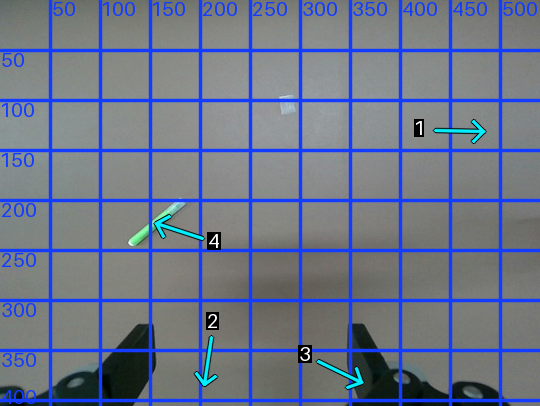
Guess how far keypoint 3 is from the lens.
about 12.8 centimeters
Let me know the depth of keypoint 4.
about 59.8 centimeters
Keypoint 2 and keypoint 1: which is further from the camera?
keypoint 2
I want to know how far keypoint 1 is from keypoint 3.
about 53.9 centimeters
